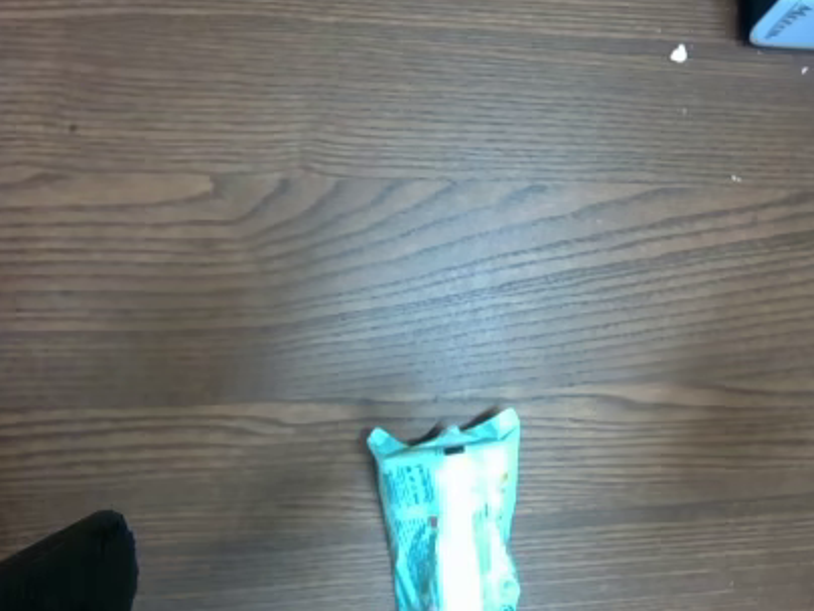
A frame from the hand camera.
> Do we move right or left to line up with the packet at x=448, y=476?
left
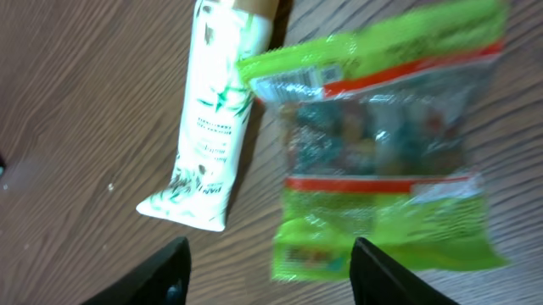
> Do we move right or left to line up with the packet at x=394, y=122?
right
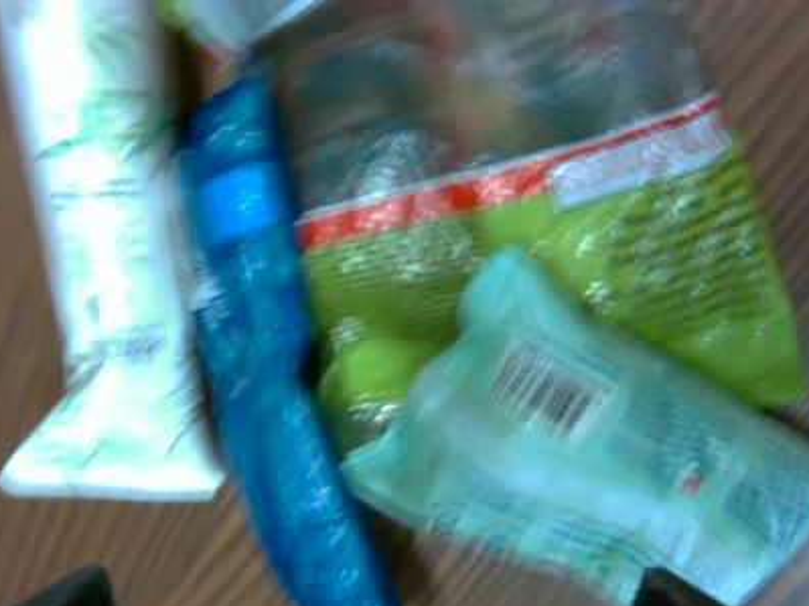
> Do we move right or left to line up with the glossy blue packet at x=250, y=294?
left
